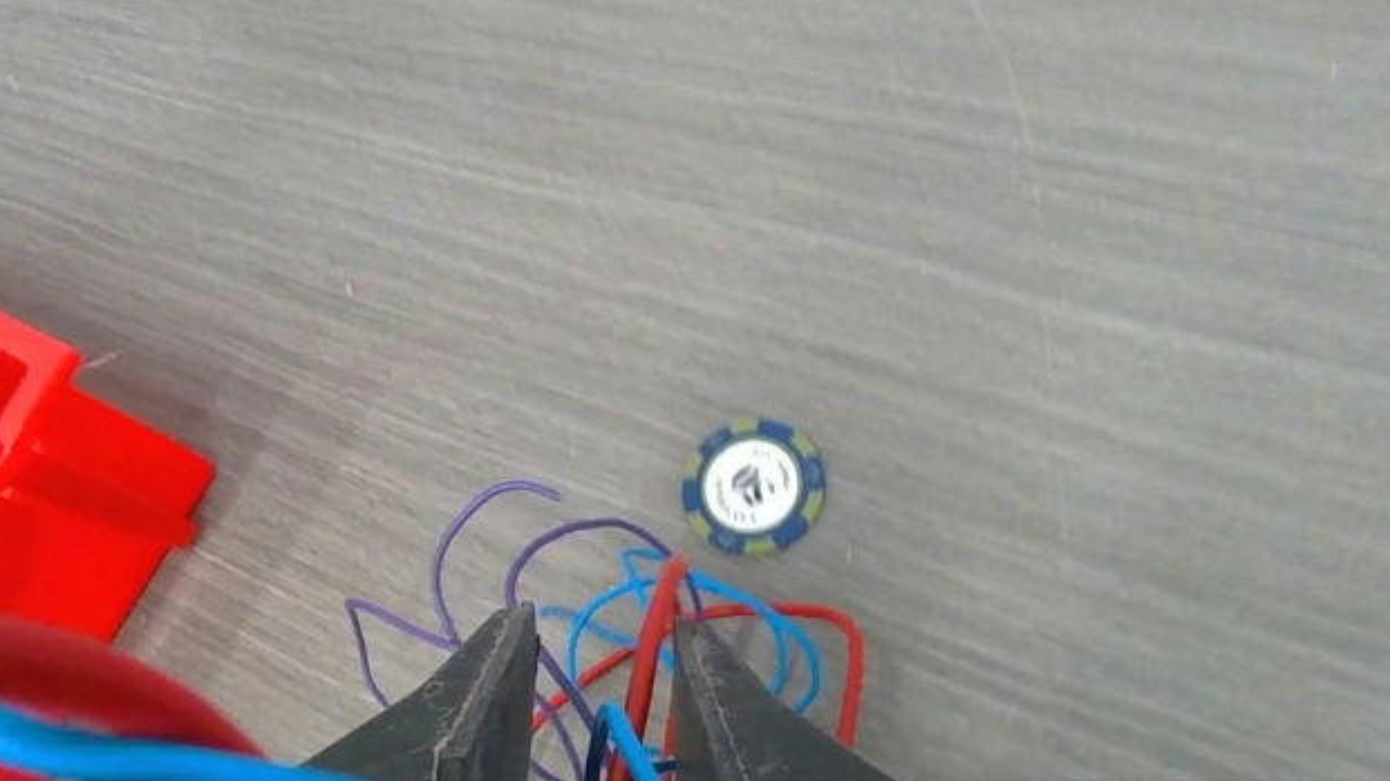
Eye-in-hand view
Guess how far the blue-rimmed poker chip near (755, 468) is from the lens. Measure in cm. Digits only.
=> 27.3
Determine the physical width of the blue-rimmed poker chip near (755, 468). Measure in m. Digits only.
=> 0.039
